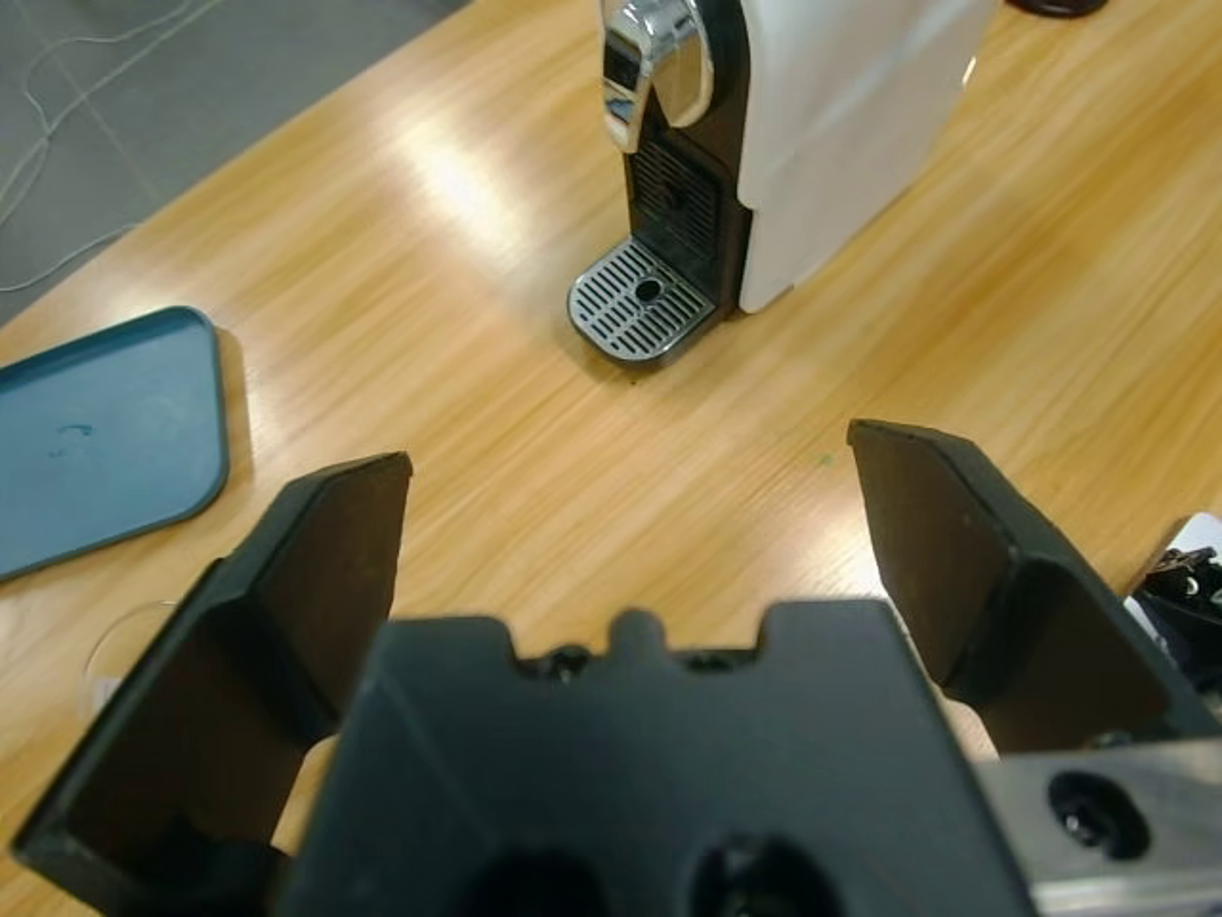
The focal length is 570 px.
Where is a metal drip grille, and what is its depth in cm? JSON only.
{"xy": [634, 306], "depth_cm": 37.2}
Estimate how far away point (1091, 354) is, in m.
0.363
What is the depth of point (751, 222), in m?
0.308
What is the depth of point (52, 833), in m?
0.050
